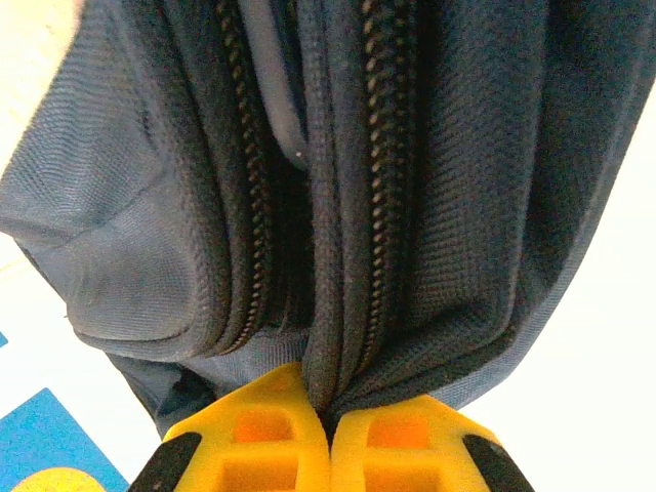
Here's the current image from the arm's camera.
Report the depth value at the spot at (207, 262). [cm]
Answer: ~7.2 cm
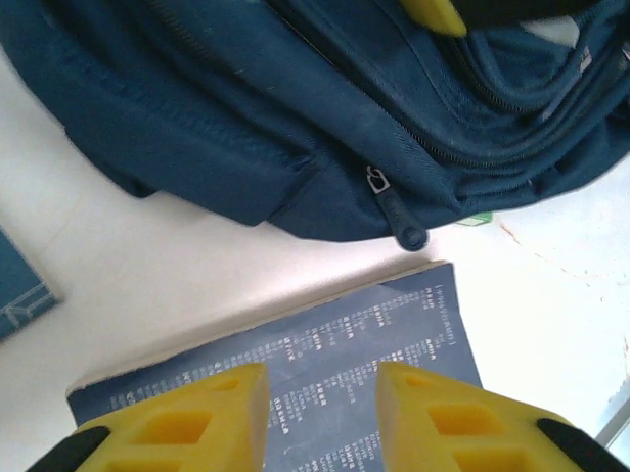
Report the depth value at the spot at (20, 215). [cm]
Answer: ~18.0 cm
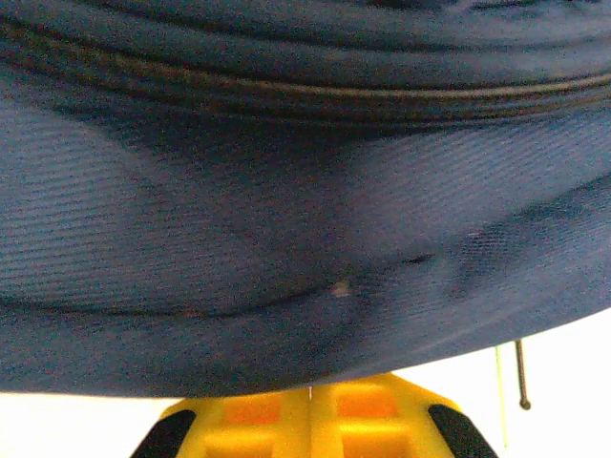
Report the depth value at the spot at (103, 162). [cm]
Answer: ~6.2 cm
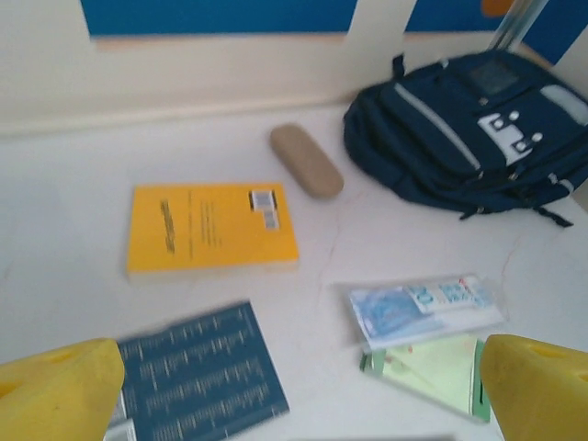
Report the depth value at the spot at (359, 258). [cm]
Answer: ~50.6 cm
